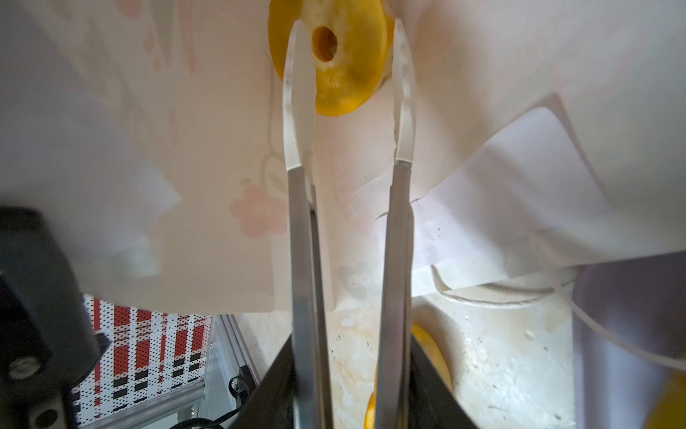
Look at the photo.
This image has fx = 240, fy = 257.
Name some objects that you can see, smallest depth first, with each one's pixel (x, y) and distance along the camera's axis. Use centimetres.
- yellow round object: [352, 39]; 14.0 cm
- yellow round object: [429, 346]; 14.8 cm

